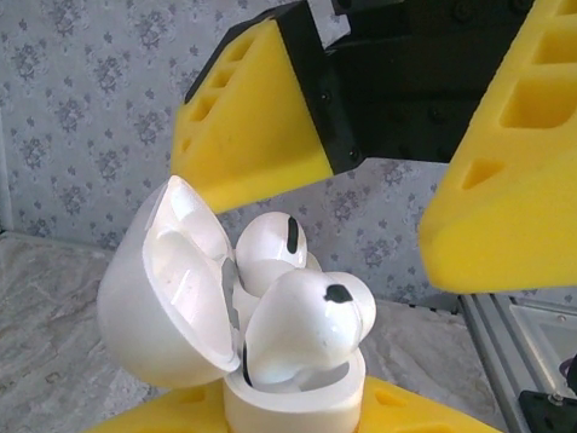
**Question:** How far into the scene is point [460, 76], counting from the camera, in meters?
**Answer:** 0.143 m

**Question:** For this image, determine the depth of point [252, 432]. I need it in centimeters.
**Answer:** 6.5 cm

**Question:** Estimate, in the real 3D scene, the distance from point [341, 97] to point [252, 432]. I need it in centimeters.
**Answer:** 13.2 cm

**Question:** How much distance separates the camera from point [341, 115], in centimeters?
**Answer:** 17.4 cm

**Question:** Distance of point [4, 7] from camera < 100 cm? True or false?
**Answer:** true

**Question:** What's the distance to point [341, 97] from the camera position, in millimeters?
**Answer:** 172 mm

